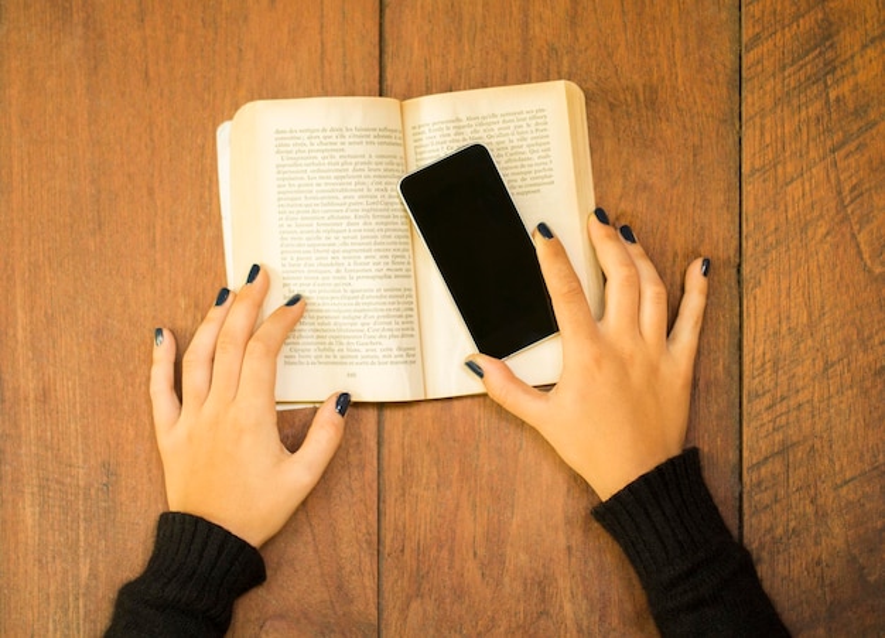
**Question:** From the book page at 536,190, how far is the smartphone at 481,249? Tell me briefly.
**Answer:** It comes to 2 inches.

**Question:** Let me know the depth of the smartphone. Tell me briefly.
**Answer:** It's 29 inches away.

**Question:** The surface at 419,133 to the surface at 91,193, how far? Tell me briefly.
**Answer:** ~8 inches

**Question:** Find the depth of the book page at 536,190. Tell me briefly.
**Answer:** That's 29 inches.

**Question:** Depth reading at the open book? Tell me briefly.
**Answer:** It's about 29 inches away.

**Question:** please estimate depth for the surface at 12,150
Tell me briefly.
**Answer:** 30 inches or so.

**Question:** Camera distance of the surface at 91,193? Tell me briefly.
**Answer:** It's 30 inches away.

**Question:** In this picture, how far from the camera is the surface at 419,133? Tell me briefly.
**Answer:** Estimated at 29 inches.

